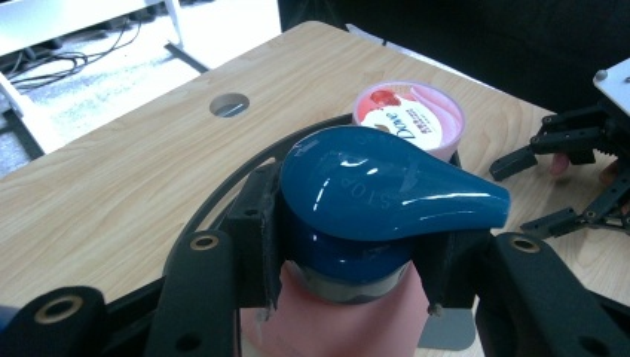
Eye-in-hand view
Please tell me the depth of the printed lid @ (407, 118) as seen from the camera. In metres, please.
0.274

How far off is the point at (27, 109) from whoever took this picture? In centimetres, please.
129.7

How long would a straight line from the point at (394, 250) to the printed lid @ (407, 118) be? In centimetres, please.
20.8

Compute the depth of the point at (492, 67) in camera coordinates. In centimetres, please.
114.6

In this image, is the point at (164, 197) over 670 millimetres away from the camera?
no

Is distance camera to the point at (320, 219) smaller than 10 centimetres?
yes

